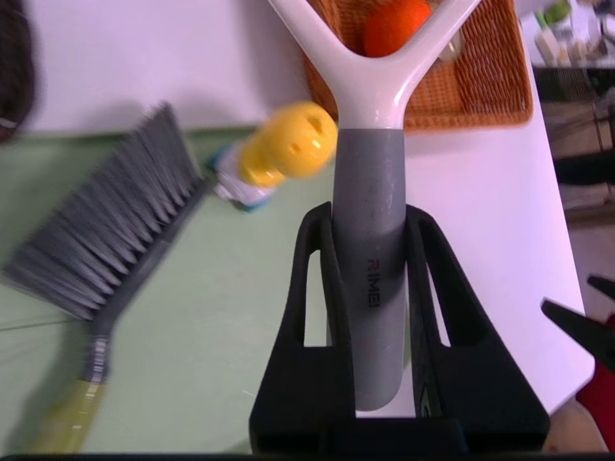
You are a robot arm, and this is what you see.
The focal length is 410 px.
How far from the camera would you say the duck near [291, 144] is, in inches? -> 10.8 inches
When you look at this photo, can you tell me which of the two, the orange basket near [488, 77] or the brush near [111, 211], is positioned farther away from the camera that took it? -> the orange basket
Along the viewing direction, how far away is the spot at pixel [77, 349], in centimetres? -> 29.4 centimetres
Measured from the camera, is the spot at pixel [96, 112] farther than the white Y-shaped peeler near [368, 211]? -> yes
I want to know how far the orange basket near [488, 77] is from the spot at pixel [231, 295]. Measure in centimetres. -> 43.5 centimetres
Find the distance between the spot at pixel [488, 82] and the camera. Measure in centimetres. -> 53.0 centimetres
